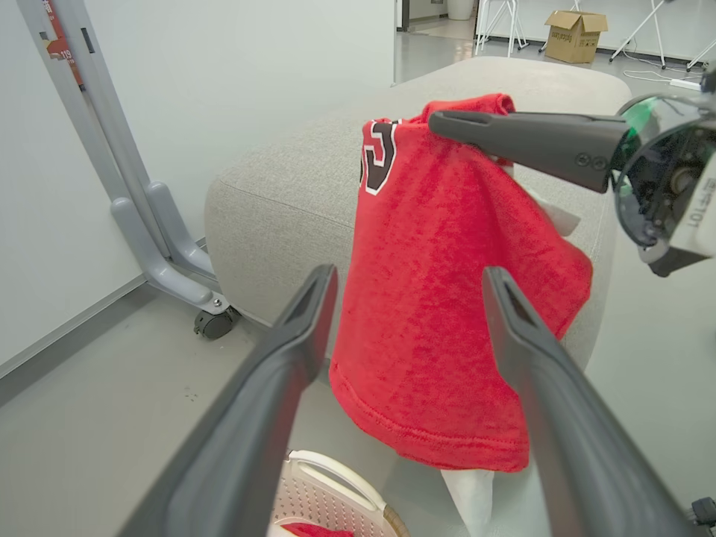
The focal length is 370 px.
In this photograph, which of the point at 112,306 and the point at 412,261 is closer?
the point at 412,261

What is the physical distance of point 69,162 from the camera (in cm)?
60.2

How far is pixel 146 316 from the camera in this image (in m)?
0.78

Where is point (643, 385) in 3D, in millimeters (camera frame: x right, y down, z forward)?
(504, 210, 590)

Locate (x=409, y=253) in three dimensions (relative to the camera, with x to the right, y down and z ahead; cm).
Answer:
(2.6, -0.7, 17.7)

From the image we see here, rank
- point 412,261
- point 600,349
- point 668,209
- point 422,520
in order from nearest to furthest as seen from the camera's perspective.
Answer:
point 668,209, point 412,261, point 422,520, point 600,349

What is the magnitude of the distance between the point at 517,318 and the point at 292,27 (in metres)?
1.00

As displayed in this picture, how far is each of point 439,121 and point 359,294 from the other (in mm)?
97

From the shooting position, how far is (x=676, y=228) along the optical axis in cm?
10.3

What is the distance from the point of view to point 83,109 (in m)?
0.59

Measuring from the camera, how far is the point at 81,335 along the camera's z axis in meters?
0.75

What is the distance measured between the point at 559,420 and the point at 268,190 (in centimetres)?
46.7

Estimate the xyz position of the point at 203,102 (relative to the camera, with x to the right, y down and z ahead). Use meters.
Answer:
(-0.308, -0.333, 0.751)

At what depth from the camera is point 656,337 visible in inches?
26.13

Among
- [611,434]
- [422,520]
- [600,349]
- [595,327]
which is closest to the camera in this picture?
[611,434]

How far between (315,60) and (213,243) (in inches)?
26.03

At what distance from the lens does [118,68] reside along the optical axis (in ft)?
2.00

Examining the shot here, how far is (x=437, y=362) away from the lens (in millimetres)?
183

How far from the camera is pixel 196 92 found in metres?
0.73

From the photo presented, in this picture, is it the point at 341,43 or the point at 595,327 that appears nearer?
the point at 595,327

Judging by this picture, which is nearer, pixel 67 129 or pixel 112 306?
pixel 67 129

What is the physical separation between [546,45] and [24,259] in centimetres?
385.1

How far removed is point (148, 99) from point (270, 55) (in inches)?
12.24
